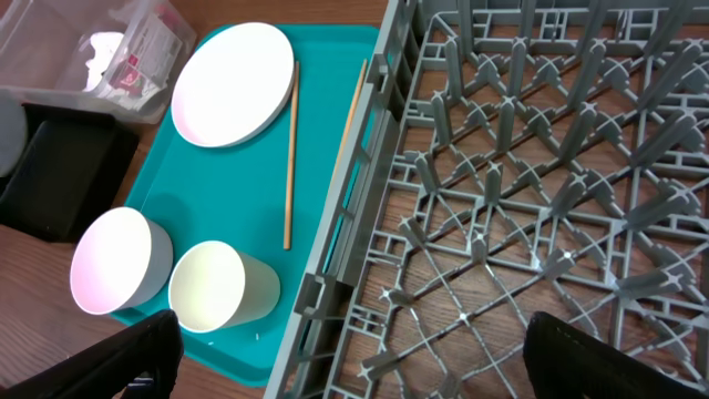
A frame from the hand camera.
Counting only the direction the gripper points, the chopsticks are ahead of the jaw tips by 325 millimetres.
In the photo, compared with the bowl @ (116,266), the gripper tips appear lower.
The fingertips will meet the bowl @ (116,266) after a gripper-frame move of 287 millimetres to the left, 185 millimetres down and 286 millimetres forward.
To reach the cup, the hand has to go left.
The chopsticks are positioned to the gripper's left.
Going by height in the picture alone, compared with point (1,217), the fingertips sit lower.
